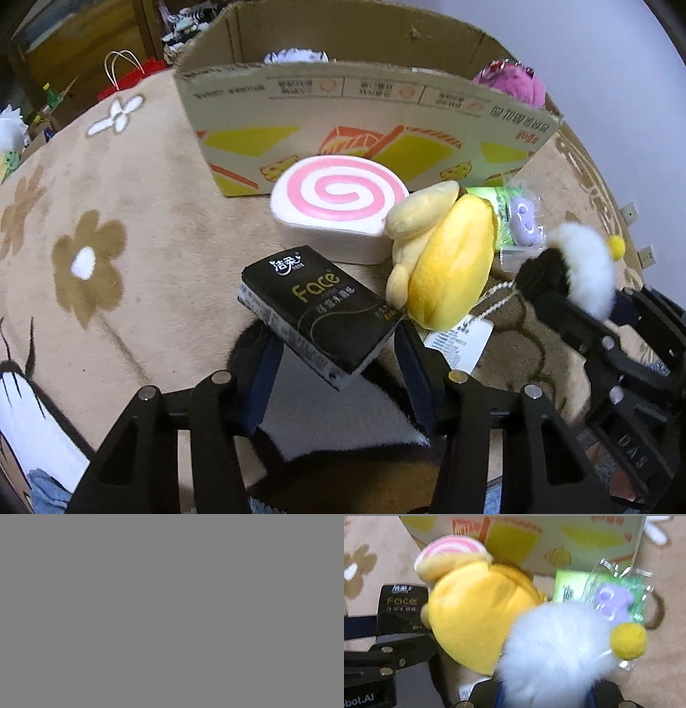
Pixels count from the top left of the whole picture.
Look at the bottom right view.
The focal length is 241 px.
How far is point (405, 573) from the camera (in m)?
0.260
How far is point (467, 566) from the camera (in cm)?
14.5
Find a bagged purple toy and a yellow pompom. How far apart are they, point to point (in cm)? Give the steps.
Bagged purple toy: at (613, 601), depth ~ 16.5 cm
Yellow pompom: at (628, 641), depth ~ 8.3 cm
Gap in the image plane ~ 2.2 cm
Depth gap = 16.5 - 8.3 = 8.2 cm
Total distance = sqrt(gap in the image plane**2 + depth gap**2) = sqrt(2.2**2 + 8.2**2) = 8.5 cm
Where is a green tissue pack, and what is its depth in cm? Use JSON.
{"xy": [572, 586], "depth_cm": 19.0}
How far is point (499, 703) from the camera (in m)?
0.083
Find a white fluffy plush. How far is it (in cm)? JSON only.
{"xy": [554, 666], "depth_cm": 9.3}
